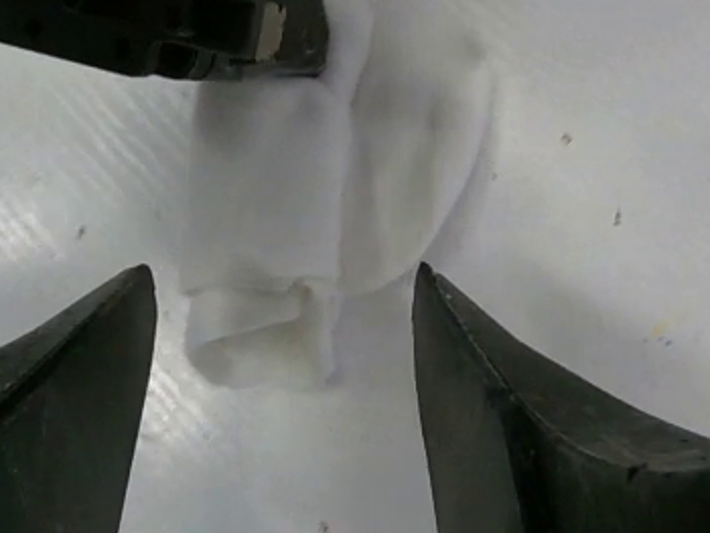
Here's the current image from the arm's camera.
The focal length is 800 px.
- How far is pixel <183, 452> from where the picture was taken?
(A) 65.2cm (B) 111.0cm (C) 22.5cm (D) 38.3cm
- (C)
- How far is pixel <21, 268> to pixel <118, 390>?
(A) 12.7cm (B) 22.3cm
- (A)
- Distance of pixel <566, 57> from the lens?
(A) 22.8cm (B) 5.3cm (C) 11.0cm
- (A)
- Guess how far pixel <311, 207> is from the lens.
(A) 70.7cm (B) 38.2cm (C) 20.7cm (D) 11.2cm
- (C)
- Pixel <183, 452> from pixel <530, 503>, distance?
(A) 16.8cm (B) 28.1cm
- (A)
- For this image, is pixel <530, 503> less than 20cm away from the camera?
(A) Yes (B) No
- (A)
